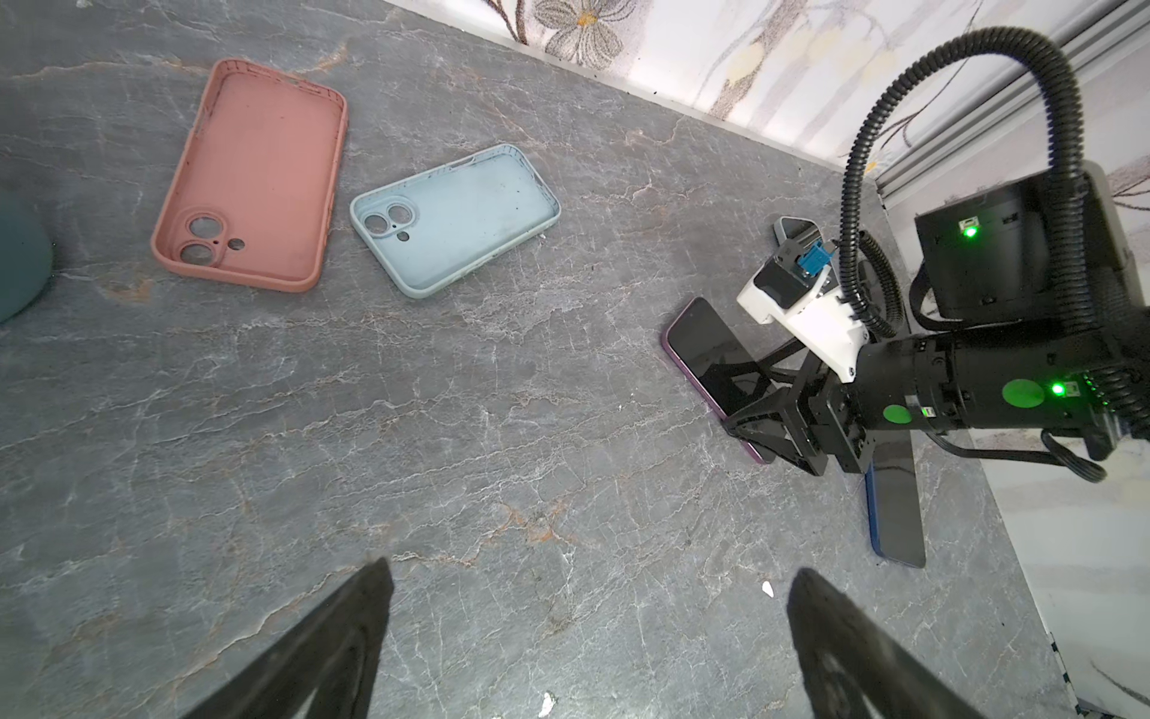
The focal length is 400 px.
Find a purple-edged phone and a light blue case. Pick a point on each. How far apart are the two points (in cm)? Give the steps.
Purple-edged phone: at (711, 352), depth ≈ 36.8 cm
Light blue case: at (456, 218), depth ≈ 30.3 cm
Difference across the image ≈ 23.2 cm
Depth difference = 36.8 − 30.3 = 6.5 cm
Straight-line distance = √(difference across the image² + depth difference²) = √(23.2² + 6.5²) = 24.1 cm
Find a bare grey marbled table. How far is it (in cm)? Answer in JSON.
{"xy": [436, 436], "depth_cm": 25.2}
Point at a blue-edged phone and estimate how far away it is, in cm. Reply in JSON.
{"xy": [895, 511], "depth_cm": 40.7}
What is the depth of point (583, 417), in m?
0.300
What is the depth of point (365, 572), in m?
0.087
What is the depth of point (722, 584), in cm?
30.6
